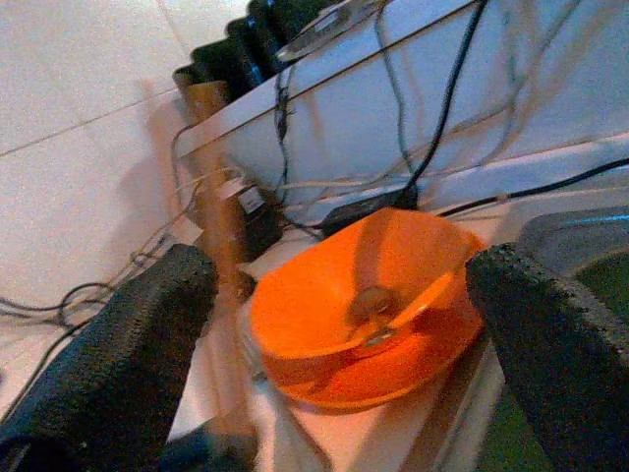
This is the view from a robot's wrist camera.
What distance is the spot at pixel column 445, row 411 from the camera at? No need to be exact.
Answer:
247 mm
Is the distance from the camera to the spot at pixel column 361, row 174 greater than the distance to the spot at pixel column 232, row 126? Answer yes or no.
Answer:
No
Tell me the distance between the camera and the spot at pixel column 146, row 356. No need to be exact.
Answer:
67 mm
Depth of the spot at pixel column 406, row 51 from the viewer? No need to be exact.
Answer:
411 mm
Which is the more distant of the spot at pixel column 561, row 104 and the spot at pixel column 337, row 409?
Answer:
The spot at pixel column 561, row 104
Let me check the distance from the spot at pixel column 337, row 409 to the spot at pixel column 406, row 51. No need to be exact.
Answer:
355 mm
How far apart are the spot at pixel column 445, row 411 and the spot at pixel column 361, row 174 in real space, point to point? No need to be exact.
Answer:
367 mm
